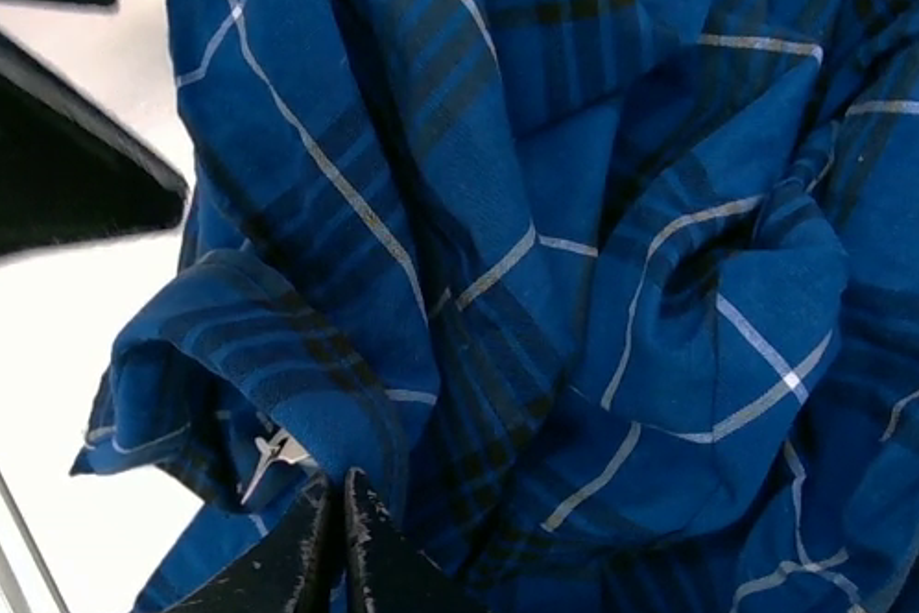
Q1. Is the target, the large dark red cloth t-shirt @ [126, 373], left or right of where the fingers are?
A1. Not visible.

